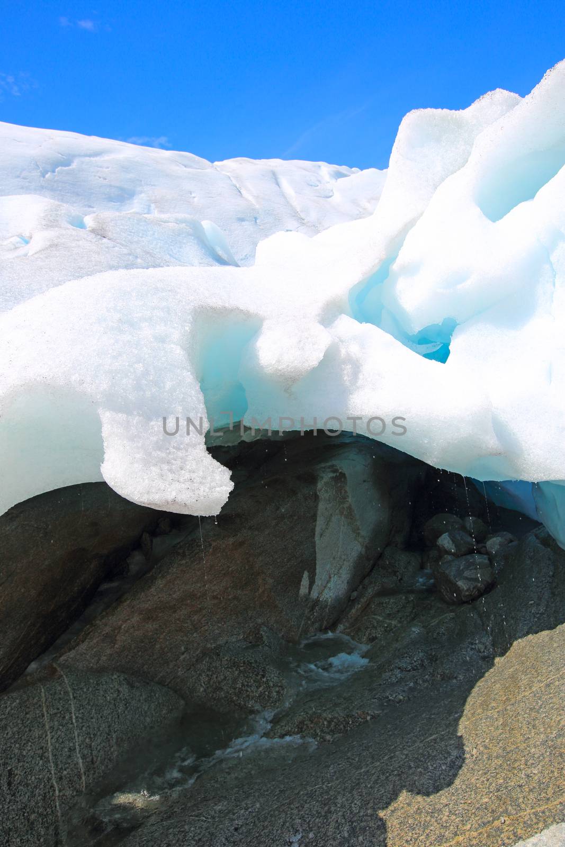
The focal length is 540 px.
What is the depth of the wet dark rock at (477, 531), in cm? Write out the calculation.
Edge pixels: (465, 517), (484, 540)
Physical size ≈ 26.9 cm
Apparent size = √((484 - 465)² + (540 - 517)²) = 30 px
Depth = focal length × physical size / apparent size = 540 × 26.9 / 30 = 484.2 cm
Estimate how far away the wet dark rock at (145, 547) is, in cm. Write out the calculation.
Edge pixels: (147, 532), (145, 559)
Physical size ≈ 20.6 cm
Apparent size = √((147 - 145)² + (559 - 532)²) = 27 px
Depth = focal length × physical size / apparent size = 540 × 20.6 / 27 = 412.0 cm
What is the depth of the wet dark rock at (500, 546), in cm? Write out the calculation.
Edge pixels: (485, 551), (514, 538)
Physical size ≈ 26.2 cm
Apparent size = √((514 - 485)² + (551 - 538)²) = 32 px
Depth = focal length × physical size / apparent size = 540 × 26.2 / 32 = 442.1 cm
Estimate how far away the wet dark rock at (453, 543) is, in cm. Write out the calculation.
Edge pixels: (436, 544), (474, 544)
Physical size ≈ 32.4 cm
Apparent size = 474 - 436 = 38 px
Depth = focal length × physical size / apparent size = 540 × 32.4 / 38 = 460.4 cm
